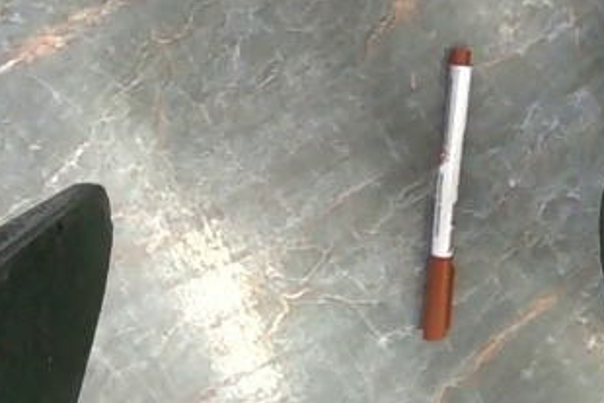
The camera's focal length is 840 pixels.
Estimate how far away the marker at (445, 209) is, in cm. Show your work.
True span: about 14.3 cm
Endpoints: (435, 340), (458, 47)
Span in the image = sqrt((458 - 435)^2 + (340 - 47)^2) = 294 px
Distance from the camera = focal length * true span / span in the image = 840 * 14.3 / 294 = 40.9 cm
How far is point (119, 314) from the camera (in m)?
0.388
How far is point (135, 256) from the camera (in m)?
0.387
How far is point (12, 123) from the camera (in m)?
0.371
